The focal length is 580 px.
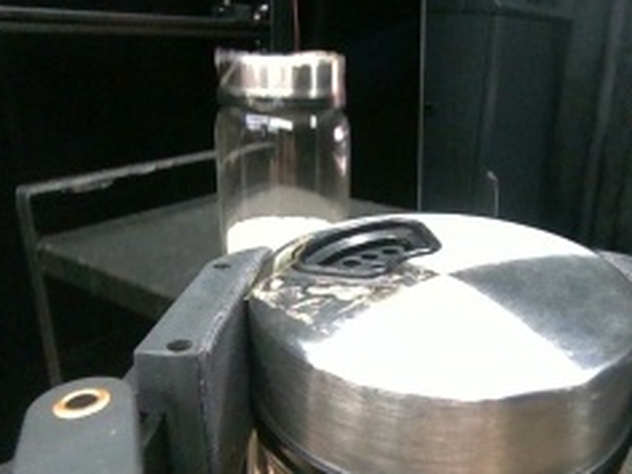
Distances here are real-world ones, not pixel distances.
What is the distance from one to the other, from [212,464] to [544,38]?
5.769 ft

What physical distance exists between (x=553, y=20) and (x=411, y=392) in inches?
71.05

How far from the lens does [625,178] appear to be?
1.78 meters

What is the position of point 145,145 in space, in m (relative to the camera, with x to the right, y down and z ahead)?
(-0.354, -0.192, 1.282)

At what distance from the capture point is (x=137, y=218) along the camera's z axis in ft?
1.23

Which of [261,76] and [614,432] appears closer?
[614,432]

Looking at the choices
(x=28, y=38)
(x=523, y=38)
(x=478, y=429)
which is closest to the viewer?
(x=478, y=429)

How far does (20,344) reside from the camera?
1.15 meters

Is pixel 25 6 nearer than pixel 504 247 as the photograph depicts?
No

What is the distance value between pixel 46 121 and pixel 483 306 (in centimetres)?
117.1

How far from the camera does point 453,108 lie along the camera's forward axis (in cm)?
146.0

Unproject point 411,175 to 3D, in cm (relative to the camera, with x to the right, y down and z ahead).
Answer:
(21.2, -13.5, 127.3)

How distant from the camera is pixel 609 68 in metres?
1.75

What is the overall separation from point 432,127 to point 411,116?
0.29m

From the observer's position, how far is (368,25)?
1.27 metres

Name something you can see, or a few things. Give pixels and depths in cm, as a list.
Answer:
- jar [443,341]: 7.0 cm

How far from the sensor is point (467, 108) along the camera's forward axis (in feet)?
4.71

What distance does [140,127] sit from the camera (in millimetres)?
1262
